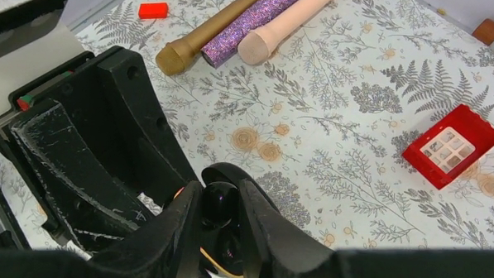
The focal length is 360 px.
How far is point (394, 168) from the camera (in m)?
0.477
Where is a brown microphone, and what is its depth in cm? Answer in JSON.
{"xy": [178, 54], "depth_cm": 55.4}
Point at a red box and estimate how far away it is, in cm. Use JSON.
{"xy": [462, 120], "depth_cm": 47.0}
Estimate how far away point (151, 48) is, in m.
0.620
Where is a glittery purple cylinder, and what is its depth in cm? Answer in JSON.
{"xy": [275, 1], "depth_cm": 57.5}
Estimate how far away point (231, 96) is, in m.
0.558
